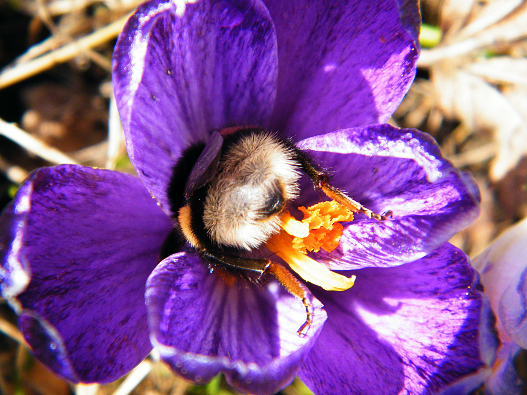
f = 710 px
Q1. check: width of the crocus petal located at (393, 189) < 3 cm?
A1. yes

